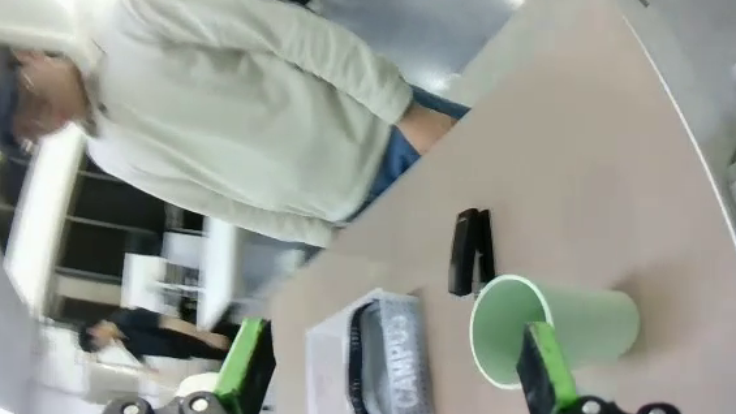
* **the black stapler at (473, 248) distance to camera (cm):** 57.3
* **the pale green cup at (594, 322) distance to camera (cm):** 33.4
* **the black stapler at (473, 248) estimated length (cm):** 10.6
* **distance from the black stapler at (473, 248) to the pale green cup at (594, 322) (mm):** 246
